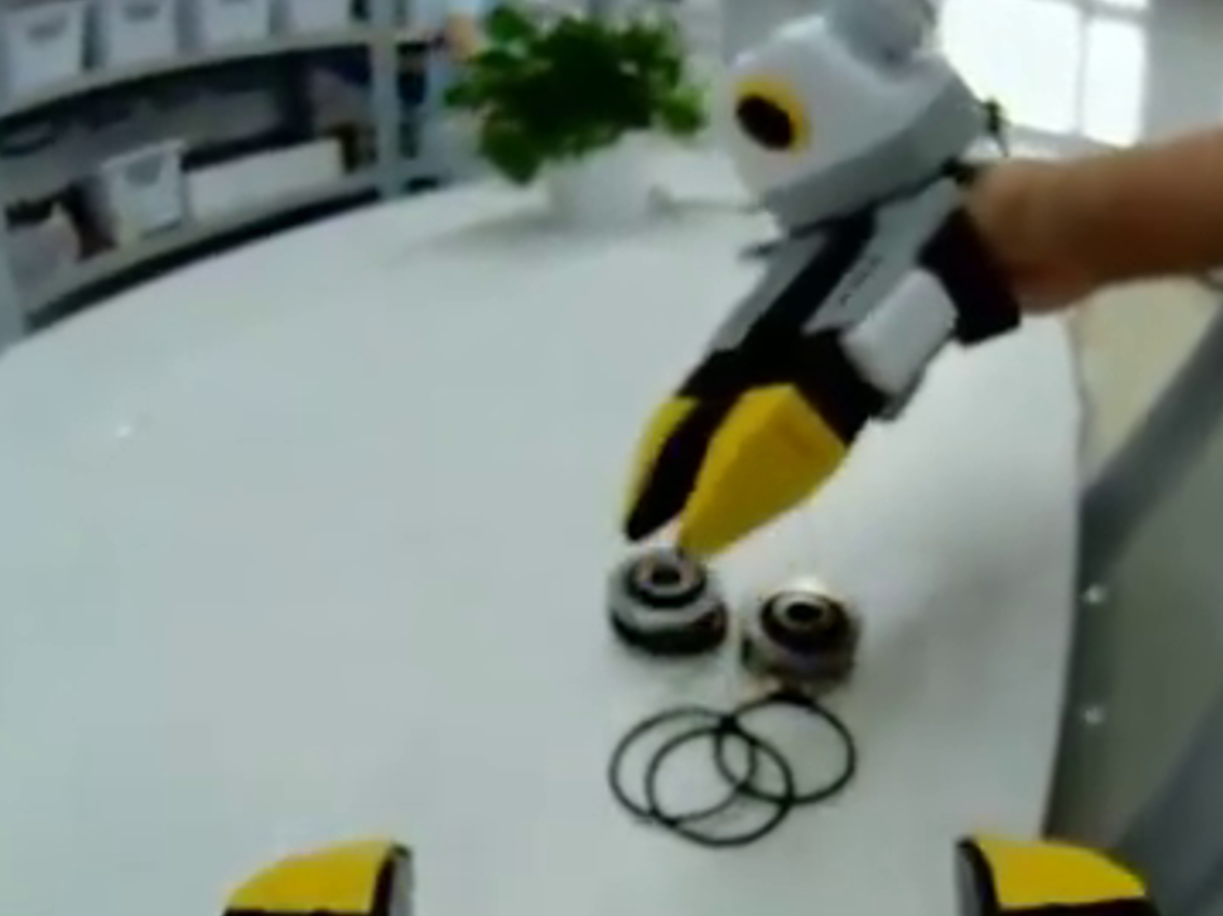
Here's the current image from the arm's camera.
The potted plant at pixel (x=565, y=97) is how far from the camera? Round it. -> 30 inches
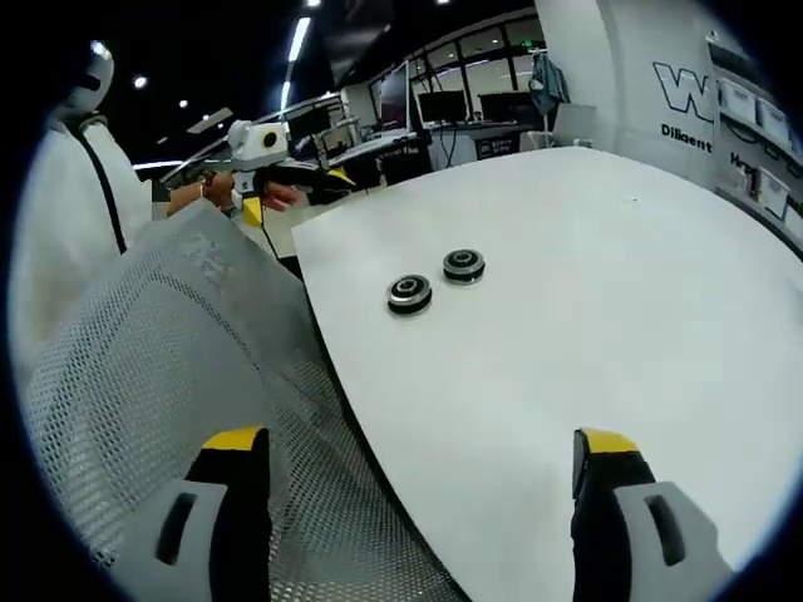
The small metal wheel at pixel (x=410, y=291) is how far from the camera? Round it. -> 10 inches
